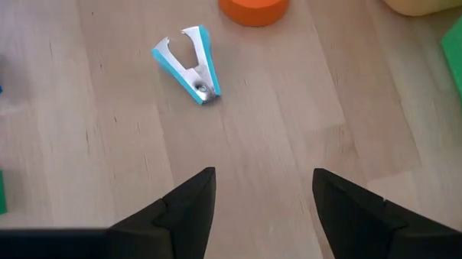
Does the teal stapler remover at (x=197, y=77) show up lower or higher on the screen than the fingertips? higher
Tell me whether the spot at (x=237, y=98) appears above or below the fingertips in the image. above
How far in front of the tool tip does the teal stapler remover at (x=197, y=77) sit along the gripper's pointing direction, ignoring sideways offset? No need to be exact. 9 centimeters
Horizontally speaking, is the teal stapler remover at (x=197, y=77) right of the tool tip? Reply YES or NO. NO
